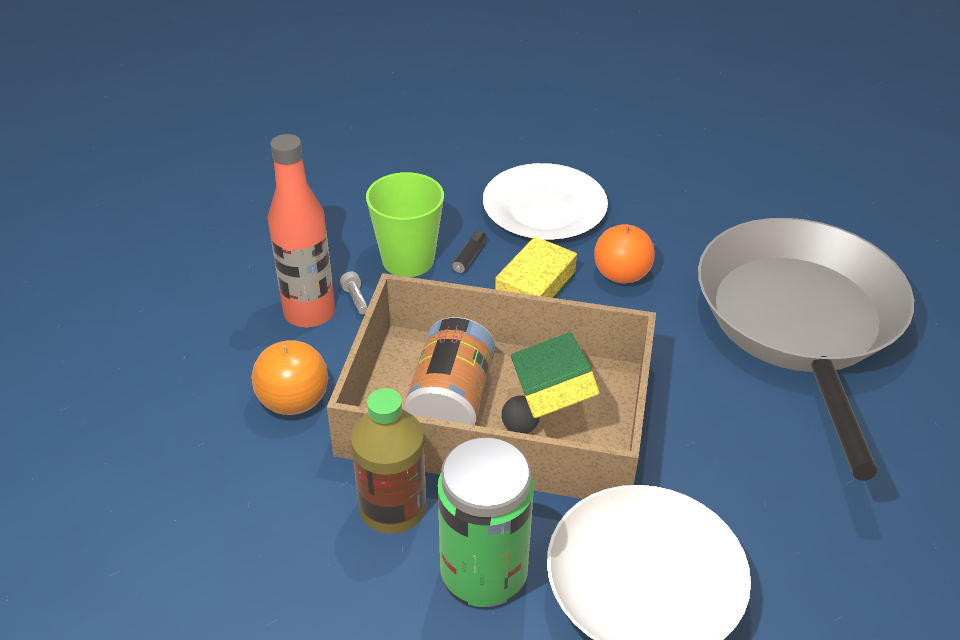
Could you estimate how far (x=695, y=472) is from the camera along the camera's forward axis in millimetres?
1050

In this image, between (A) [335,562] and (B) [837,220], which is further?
(B) [837,220]

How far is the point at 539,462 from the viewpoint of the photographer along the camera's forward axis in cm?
100.1

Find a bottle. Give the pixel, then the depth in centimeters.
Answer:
(389,464), 92.2 centimeters

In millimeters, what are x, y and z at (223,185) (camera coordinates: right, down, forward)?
(-340, -178, 1388)

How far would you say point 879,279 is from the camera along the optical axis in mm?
1228

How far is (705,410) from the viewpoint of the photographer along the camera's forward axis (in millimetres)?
1110

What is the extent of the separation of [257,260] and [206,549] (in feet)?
1.362

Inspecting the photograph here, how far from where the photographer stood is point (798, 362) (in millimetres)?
1126

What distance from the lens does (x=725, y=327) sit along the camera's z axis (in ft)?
3.819

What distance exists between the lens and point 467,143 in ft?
4.803

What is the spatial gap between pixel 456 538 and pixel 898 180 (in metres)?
0.875

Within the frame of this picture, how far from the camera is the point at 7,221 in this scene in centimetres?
132.9

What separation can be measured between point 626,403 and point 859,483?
0.244 metres

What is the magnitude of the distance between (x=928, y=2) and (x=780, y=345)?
0.932 meters

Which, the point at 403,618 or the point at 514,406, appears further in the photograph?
the point at 514,406

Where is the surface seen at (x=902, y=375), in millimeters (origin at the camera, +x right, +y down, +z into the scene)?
(463, 61, 1149)

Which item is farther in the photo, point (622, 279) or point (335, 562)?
point (622, 279)

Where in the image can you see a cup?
(411,235)
